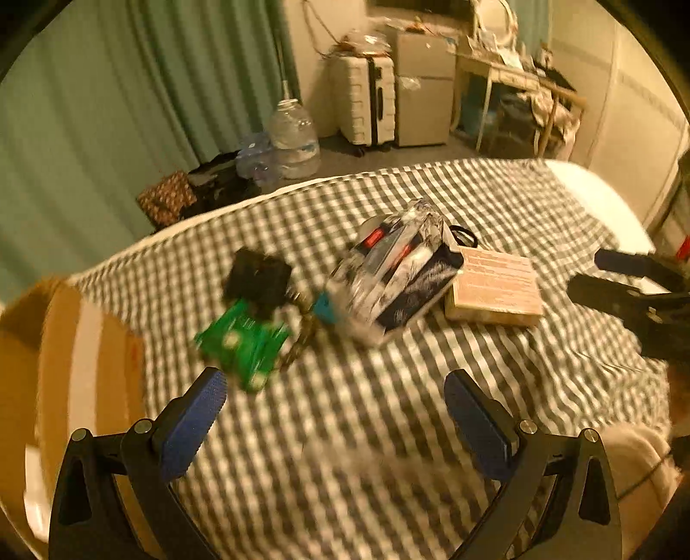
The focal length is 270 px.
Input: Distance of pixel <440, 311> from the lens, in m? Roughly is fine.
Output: Approx. 0.24 meters
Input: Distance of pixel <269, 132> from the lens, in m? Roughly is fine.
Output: Approx. 1.18 meters
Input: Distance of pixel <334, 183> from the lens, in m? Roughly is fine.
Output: Approx. 0.33 meters
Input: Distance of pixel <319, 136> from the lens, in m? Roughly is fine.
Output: Approx. 1.61 meters
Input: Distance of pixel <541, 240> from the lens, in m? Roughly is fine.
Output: Approx. 0.26 meters
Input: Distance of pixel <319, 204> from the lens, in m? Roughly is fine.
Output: Approx. 0.31 meters
